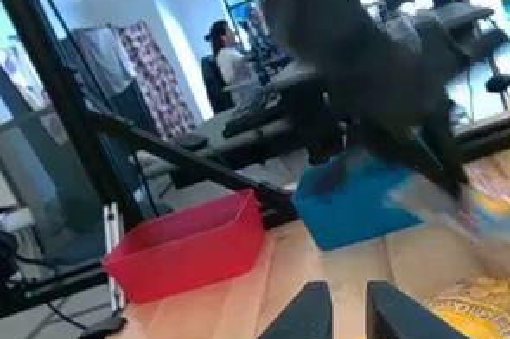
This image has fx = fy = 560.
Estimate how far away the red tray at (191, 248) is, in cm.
68.0
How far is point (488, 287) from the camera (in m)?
0.382
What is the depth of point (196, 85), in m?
4.548
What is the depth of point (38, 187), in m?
2.662
